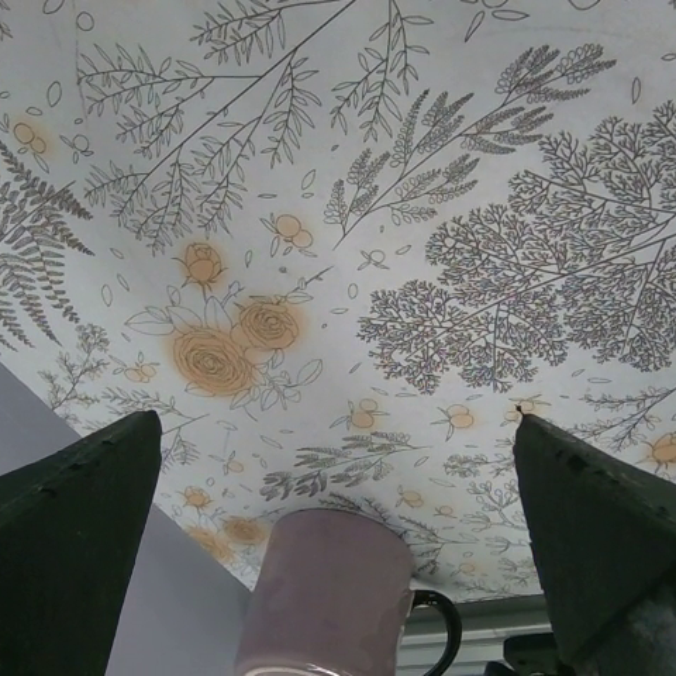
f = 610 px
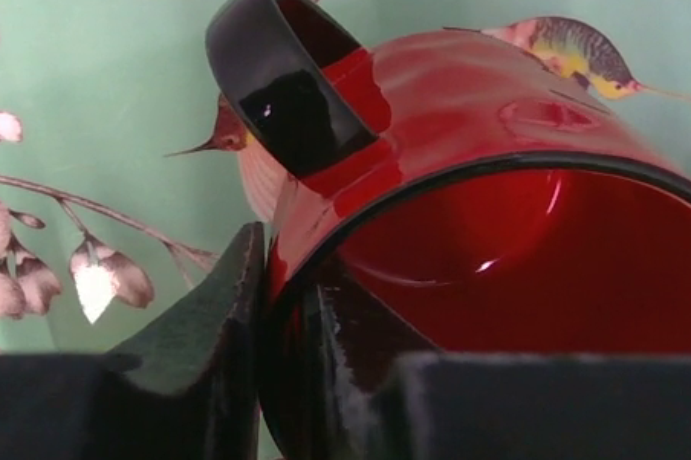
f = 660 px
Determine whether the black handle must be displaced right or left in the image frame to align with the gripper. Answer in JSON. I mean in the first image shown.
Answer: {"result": "left"}
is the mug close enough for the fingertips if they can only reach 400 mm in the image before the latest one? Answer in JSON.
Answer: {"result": true}
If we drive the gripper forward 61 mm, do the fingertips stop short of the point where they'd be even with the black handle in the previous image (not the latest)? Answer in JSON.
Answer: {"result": false}
